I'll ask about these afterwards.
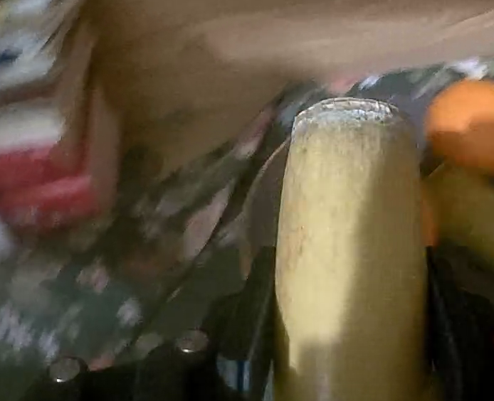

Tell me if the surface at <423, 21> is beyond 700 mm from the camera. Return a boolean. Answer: False
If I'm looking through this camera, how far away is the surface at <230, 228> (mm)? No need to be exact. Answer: 244 mm from the camera.
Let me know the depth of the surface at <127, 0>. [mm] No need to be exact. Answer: The surface at <127, 0> sits about 256 mm away.
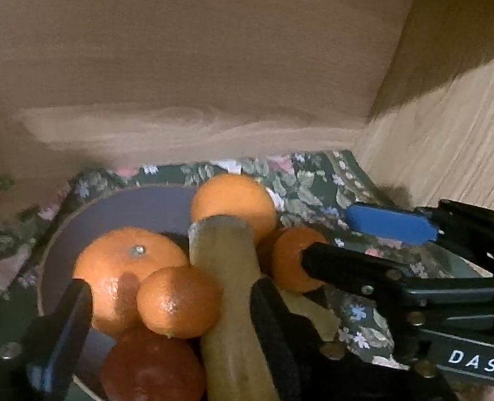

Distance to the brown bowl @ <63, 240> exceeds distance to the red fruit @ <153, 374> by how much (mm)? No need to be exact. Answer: Around 72 mm deeper.
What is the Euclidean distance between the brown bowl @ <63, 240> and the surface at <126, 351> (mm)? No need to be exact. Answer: Best guess: 105 mm.
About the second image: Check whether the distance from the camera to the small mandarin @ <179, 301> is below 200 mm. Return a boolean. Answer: True
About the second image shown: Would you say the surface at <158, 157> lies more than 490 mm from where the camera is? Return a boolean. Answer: False
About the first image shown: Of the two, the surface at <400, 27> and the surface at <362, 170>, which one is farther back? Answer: Looks like the surface at <400, 27>.
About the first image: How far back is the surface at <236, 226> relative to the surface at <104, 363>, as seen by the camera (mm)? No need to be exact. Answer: My estimate is 44 mm.
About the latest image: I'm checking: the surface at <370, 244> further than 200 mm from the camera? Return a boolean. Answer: True
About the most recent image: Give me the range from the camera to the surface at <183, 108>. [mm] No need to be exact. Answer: Estimated at 306 mm.
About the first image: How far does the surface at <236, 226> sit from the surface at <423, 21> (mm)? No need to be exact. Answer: Just about 211 mm.
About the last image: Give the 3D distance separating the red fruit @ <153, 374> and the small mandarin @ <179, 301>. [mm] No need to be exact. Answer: The distance is about 34 mm.
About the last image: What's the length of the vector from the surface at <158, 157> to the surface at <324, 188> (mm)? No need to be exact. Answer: They're about 199 mm apart.
